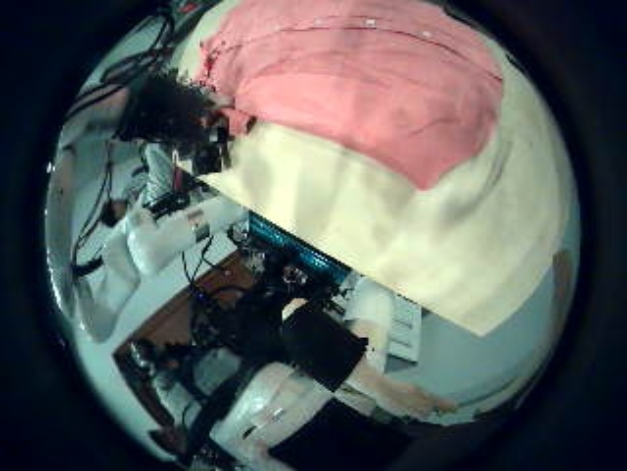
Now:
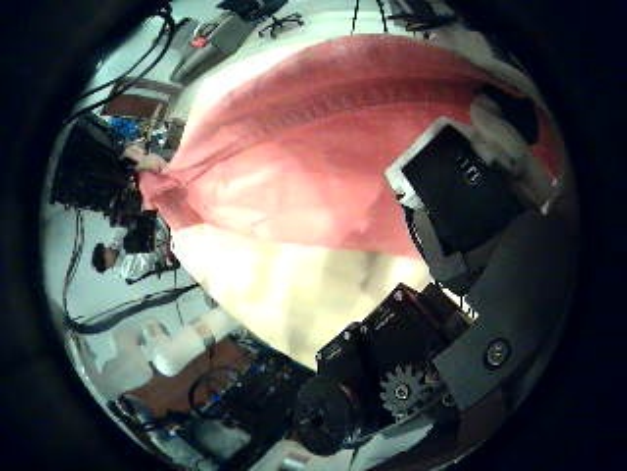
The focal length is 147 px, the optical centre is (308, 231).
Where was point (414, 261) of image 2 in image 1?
[431, 61]
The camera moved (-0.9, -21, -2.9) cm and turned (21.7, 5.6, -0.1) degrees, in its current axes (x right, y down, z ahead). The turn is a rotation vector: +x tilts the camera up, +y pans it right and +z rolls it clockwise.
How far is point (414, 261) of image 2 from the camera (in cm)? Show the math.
Match in image 1: (431, 61)
Lens distortion: too large to triangulate
Depth by eye ≈ 17.9 cm
